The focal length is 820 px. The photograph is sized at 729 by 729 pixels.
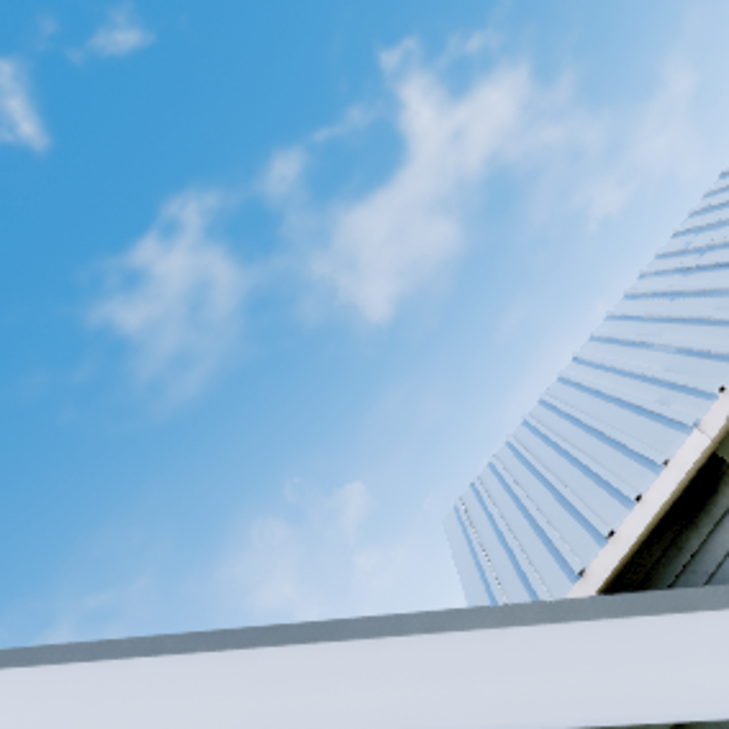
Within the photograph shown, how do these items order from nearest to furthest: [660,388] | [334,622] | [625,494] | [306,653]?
[306,653], [334,622], [625,494], [660,388]

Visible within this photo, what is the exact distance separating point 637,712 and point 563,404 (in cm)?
1236

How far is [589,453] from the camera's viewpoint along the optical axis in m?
10.9

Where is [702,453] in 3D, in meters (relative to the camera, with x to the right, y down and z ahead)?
(3.55, 0.88, 8.46)

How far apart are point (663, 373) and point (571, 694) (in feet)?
31.6

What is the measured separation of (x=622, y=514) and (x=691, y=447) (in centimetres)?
101

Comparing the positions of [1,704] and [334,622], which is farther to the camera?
[334,622]

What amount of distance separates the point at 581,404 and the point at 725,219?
3.75 metres

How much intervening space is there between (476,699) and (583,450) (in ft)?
33.4

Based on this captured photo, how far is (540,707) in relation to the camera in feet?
4.32

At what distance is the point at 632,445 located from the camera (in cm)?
959

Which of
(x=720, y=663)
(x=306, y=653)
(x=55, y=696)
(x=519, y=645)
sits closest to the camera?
(x=720, y=663)

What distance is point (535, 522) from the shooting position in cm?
1094

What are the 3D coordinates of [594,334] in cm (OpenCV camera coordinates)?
(422, -59, 1458)

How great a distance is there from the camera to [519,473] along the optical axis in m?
13.0

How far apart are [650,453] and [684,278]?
4488 millimetres

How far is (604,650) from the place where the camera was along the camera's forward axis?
130cm

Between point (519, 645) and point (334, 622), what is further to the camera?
point (334, 622)

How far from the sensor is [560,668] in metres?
1.32

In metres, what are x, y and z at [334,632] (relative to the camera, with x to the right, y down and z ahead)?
(-0.04, 0.55, 1.93)

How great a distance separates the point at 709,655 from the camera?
1236 mm

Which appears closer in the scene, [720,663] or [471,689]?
[720,663]

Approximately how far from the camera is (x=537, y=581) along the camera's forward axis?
9.44 meters
